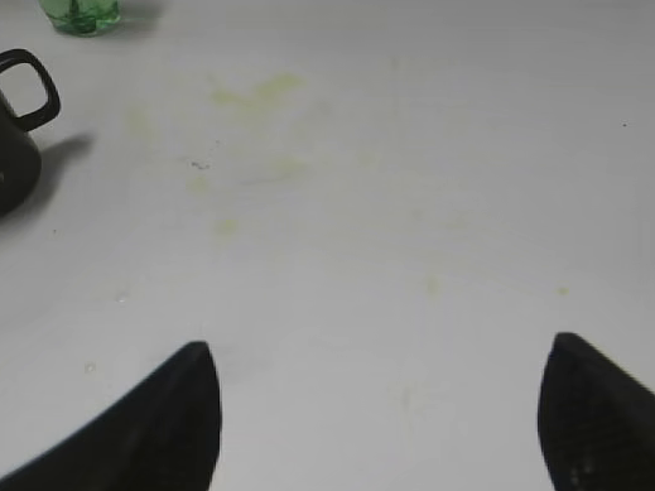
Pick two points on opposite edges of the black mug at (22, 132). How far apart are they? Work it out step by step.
Physical size ≈ 9.5 cm
Opposite edges: (22, 49), (22, 201)
Apparent size = 201 - 49 = 152 px
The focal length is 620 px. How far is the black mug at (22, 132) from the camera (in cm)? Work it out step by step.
Depth = focal length × physical size / apparent size = 620 × 9.5 / 152 = 38.8 cm
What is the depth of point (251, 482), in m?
0.305
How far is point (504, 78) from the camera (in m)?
0.520
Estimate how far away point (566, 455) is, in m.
0.110
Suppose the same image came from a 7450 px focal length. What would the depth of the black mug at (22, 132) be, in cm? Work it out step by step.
Depth = focal length × physical size / apparent size = 7450 × 9.5 / 152 = 465.6 cm
